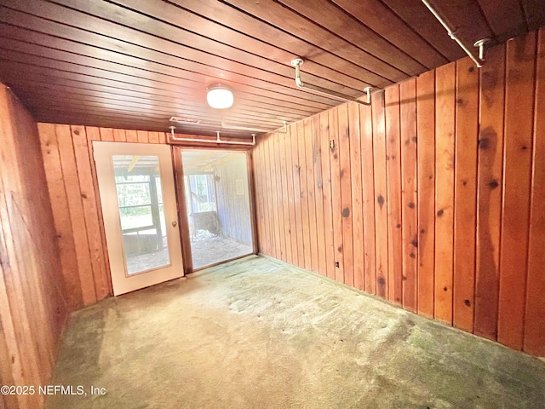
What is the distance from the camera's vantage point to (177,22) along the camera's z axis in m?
1.09

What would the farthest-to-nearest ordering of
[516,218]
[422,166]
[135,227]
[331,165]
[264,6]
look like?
1. [135,227]
2. [331,165]
3. [422,166]
4. [516,218]
5. [264,6]

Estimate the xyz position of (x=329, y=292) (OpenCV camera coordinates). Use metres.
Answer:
(0.69, 1.05, 2.62)

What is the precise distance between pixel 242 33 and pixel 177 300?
2.75 m

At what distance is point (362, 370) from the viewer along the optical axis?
1.51 m

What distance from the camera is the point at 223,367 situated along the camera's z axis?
1.61 metres

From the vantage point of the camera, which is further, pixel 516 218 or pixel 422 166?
pixel 422 166

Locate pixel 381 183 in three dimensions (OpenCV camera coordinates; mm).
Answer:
(1111, -212, 2229)

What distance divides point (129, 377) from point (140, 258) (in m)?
2.19

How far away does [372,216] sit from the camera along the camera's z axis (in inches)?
92.5

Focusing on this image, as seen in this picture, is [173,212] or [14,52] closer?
[14,52]

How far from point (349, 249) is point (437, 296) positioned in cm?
91

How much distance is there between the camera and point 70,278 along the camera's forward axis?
256 cm

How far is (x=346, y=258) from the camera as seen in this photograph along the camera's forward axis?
2.67m

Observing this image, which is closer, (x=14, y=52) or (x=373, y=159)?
(x=14, y=52)

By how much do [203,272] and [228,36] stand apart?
3.19 meters

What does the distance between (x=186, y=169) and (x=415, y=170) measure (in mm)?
6183

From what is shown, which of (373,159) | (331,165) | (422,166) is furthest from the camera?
(331,165)

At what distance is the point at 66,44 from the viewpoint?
1183mm

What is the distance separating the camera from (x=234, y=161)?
218 inches

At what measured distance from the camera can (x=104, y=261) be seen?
2791 millimetres

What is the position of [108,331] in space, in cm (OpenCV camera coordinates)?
(-158, 123, 212)

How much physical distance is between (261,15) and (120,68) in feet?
3.34
